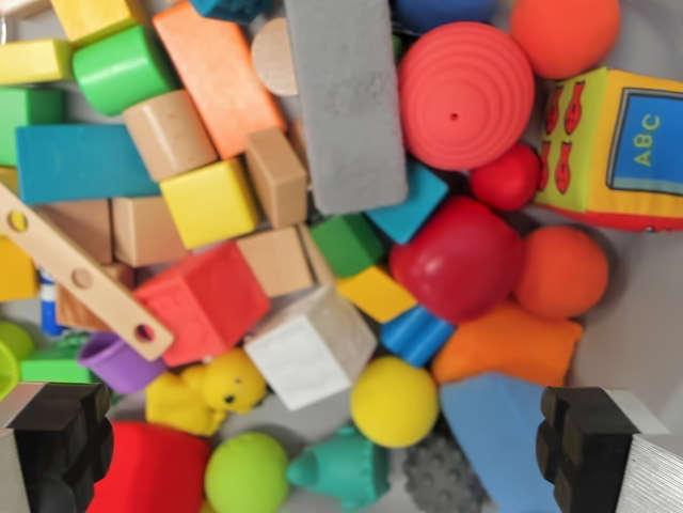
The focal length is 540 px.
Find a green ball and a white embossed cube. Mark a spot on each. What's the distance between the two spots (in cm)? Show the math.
Green ball: at (245, 480), depth: about 38.1 cm
White embossed cube: at (314, 346), depth: about 33.8 cm
Offset across the image: about 11.2 cm
Depth offset = 38.1 - 33.8 = 4.3 cm
Total distance = sqrt(offset across the image^2 + depth offset^2) = sqrt(11.2^2 + 4.3^2) = 12.0 cm
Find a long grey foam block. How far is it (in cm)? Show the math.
Location: (343, 52)
Edges: (302, 108), (397, 95)
Span in pixels = sqrt((397 - 302)^2 + (108 - 95)^2) = 96 px
Physical span: about 5.1 cm
Distance from the camera = focal length * physical span / span in pixels = 540 * 5.1 / 96 = 28.7 cm
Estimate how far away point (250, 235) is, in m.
0.38
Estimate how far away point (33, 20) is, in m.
0.35
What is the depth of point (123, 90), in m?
0.32
